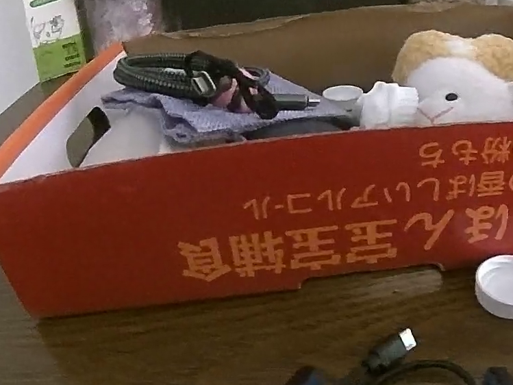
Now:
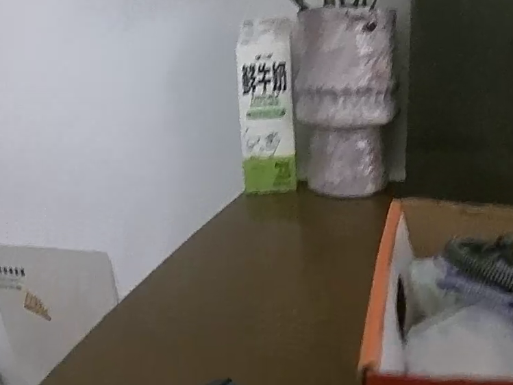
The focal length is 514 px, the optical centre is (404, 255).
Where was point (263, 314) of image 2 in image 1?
hidden
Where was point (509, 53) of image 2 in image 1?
out of view
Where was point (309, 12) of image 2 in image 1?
out of view
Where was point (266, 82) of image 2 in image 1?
out of view
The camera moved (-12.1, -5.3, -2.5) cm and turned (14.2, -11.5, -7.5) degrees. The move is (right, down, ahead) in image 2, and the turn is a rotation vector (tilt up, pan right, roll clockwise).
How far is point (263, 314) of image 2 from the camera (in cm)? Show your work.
Same point in image 1: hidden, so can't triangulate
Depth by eye ~ 39.4 cm
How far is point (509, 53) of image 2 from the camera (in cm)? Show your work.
Same point in image 1: out of view, so can't triangulate
Depth by eye ~ 56.9 cm
